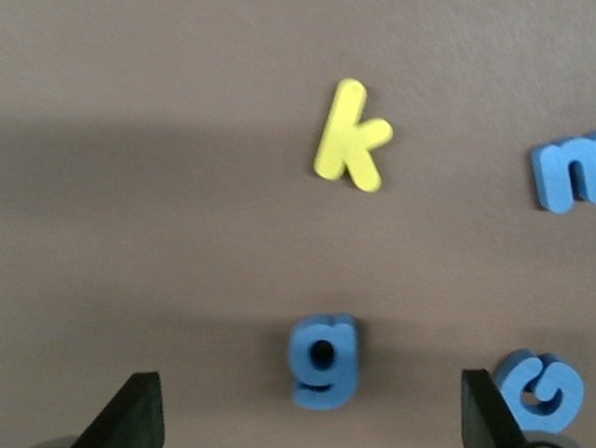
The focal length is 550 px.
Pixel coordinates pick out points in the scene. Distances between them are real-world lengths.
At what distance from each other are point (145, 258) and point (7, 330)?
0.189 ft

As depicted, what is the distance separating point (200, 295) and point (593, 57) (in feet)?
0.54

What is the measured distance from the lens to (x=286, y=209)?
19.5cm

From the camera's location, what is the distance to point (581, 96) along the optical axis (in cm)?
18.0

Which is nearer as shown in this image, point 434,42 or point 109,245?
point 434,42

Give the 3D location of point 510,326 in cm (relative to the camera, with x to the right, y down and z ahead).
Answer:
(8.0, 3.8, 20.0)

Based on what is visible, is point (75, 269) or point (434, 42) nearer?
point (434, 42)

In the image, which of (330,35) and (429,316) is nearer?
(330,35)

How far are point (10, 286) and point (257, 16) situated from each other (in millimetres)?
130

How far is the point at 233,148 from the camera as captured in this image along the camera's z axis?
191 mm

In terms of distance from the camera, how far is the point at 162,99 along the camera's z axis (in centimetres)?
18.8

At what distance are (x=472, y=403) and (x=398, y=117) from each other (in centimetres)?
9.7

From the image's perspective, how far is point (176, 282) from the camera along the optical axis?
0.20 meters

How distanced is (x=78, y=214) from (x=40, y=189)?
15mm

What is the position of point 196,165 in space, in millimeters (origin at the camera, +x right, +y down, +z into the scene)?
(-35, -21, 193)

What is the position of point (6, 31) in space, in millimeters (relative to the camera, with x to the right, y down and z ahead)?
(-97, -64, 185)

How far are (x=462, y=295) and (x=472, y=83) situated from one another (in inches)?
3.02

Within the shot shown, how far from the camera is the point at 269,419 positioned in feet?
0.70

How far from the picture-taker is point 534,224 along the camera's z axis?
191 millimetres

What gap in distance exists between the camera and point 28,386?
0.702ft

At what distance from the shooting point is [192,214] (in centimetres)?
19.7
